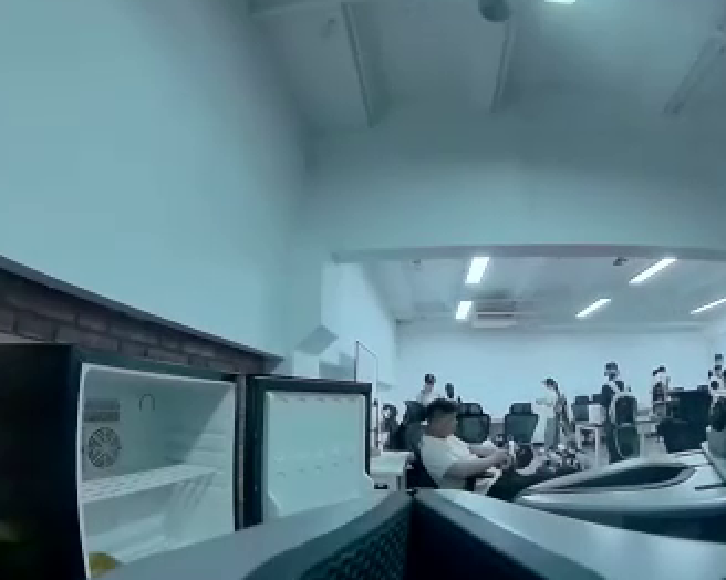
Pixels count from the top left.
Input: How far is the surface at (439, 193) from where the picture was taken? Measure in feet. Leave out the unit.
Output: 7.4
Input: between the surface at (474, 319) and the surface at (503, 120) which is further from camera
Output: surface at (474, 319)
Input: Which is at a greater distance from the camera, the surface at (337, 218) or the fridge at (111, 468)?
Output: surface at (337, 218)
